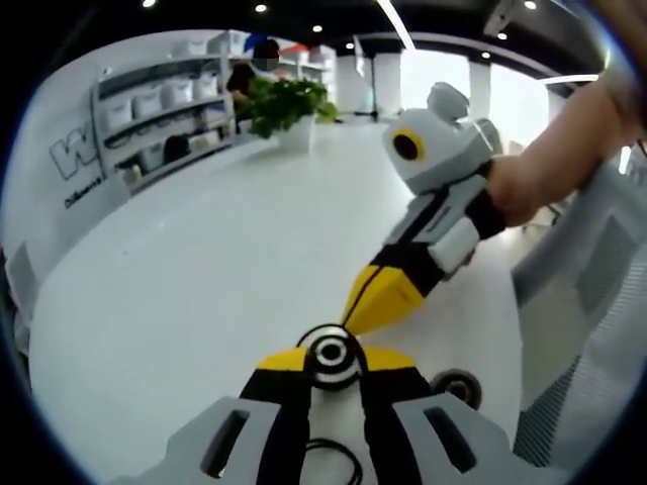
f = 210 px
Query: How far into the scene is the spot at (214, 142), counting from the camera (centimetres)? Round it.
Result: The spot at (214, 142) has a depth from the camera of 201 centimetres.
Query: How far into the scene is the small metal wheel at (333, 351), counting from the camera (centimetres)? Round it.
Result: The small metal wheel at (333, 351) has a depth from the camera of 13 centimetres.
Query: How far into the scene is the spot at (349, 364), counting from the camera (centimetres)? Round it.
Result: The spot at (349, 364) has a depth from the camera of 12 centimetres.
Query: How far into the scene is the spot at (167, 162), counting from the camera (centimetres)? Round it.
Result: The spot at (167, 162) has a depth from the camera of 151 centimetres.
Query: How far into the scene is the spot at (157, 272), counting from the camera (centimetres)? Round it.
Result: The spot at (157, 272) has a depth from the camera of 23 centimetres.
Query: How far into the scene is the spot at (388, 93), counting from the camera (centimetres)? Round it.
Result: The spot at (388, 93) has a depth from the camera of 387 centimetres.
